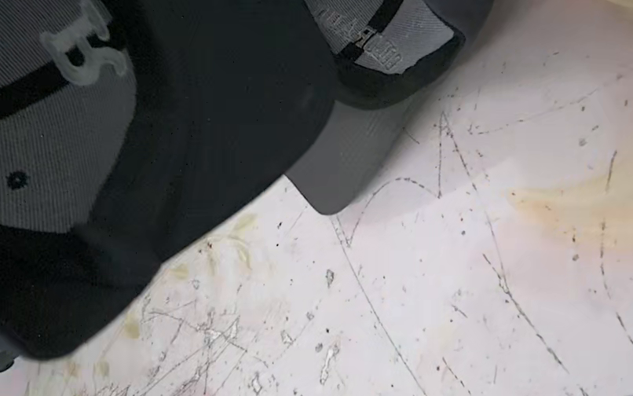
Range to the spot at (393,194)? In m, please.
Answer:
around 0.331 metres
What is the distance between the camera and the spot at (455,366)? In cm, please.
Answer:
around 27.8 centimetres
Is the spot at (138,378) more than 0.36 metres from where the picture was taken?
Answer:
yep
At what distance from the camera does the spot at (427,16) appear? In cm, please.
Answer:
around 33.7 centimetres
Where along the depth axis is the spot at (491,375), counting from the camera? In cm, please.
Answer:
around 26.3 centimetres
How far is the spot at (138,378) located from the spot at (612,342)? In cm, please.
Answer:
around 39.1 centimetres
